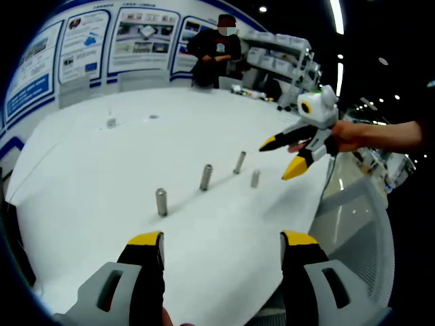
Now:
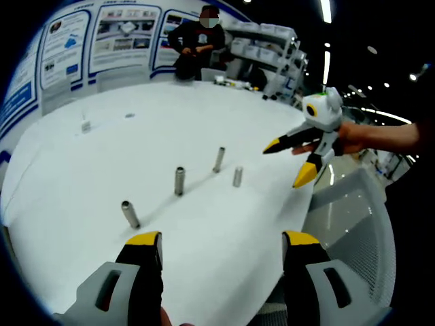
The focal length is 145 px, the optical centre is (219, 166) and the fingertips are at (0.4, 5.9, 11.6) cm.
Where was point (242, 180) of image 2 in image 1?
[259, 182]
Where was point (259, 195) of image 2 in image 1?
[274, 197]
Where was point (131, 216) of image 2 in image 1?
[162, 203]
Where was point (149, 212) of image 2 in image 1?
[176, 202]
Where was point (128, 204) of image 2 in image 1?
[162, 191]
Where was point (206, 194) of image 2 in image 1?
[228, 192]
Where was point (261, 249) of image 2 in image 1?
[271, 249]
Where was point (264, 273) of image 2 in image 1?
[268, 273]
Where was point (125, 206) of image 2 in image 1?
[160, 192]
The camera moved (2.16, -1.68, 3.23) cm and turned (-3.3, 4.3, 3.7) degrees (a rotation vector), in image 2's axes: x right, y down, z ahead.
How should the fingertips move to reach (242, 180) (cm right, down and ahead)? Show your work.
In image 1: (259, 182)
Lens distortion: small
Without the rotation = (259, 182) rotated by (3.3, -4.3, -3.7) degrees = (248, 171)
Parallax in y = 171 - 180 = -9 px, too small to triangulate
Estimated depth ≈ 30.8 cm
Right of the camera ≈ 5.0 cm
Down from the camera ≈ 3.1 cm
Offset = (right, down, depth) - fingertips = (5.0, 3.1, 30.8) - (0.4, 5.9, 11.6) = (4.6, -2.8, 19.2) cm
Would closing now pinch that exact spot? no
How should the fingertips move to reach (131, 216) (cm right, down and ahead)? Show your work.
In image 1: (162, 203)
Lens distortion: too large to triangulate
Estimated depth ≈ 15.1 cm
Right of the camera ≈ -11.3 cm
Down from the camera ≈ 6.5 cm
Offset = (right, down, depth) - fingertips = (-11.3, 6.5, 15.1) - (0.4, 5.9, 11.6) = (-11.7, 0.6, 3.5) cm
Would closing now pinch that exact spot? no
